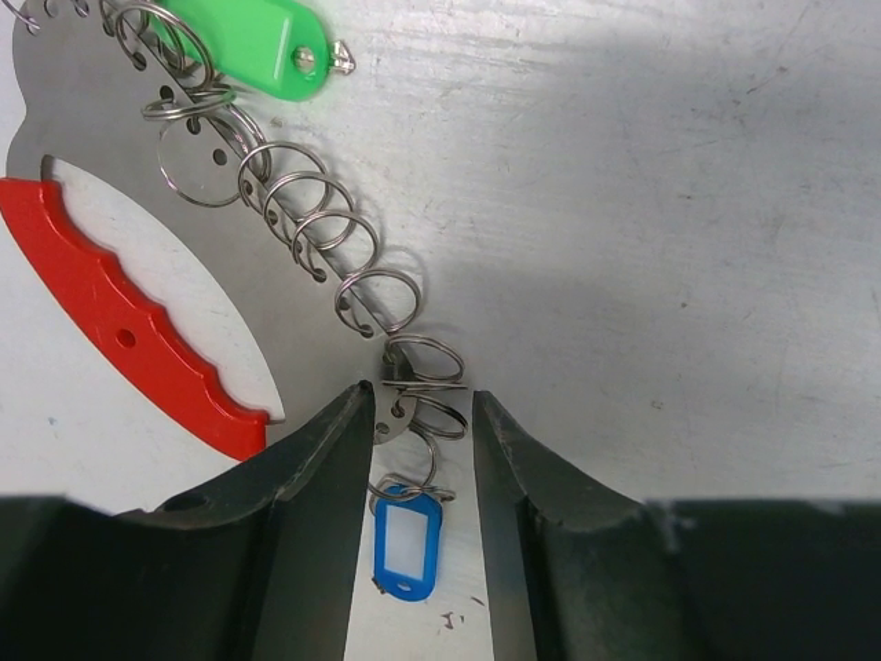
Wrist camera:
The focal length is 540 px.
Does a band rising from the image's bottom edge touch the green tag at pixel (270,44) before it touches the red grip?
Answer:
No.
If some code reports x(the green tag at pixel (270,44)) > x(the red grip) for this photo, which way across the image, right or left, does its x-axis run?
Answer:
Right.
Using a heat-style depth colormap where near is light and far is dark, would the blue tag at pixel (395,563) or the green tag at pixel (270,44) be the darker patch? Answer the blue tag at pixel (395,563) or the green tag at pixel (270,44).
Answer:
The blue tag.
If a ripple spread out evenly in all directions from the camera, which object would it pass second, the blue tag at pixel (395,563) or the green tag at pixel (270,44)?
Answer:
The blue tag.
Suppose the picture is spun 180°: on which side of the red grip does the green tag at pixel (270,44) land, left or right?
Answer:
Left.
